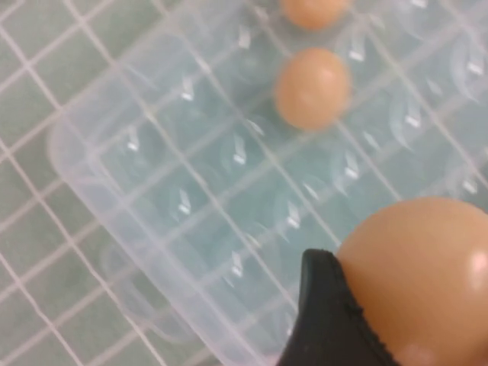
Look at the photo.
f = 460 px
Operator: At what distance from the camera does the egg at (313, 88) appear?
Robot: That's 25.2 cm.
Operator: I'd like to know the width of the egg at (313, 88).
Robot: 4.1 cm or so.
